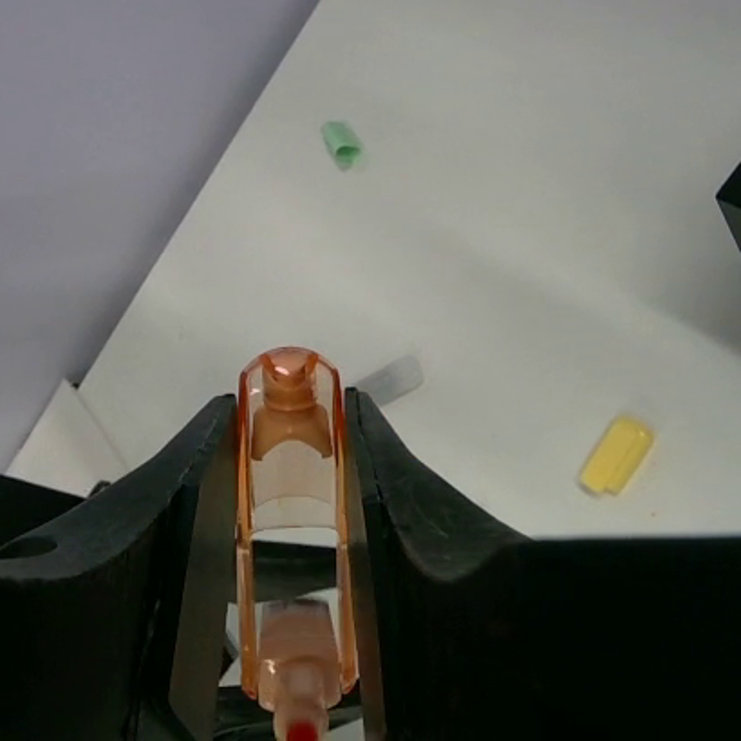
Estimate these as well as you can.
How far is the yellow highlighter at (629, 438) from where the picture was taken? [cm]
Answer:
38.8
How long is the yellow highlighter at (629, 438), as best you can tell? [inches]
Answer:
1.8
